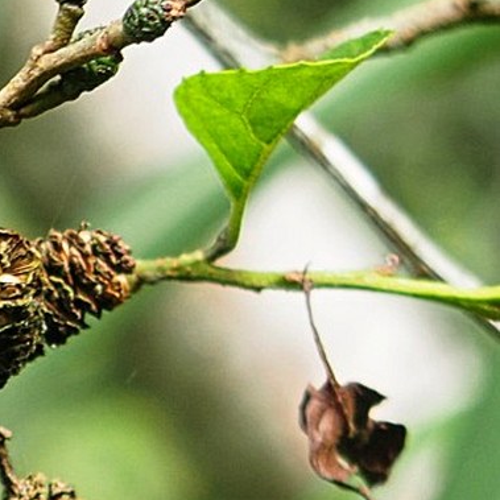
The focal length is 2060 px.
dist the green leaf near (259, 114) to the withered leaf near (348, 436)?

0.038 meters.

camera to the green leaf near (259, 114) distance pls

0.202 meters.

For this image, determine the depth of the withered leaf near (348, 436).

0.218 meters.

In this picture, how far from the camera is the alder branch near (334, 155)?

0.269 meters.

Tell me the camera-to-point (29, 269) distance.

0.194 meters.

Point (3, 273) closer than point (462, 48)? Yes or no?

Yes.

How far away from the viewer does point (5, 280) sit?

0.192 meters.

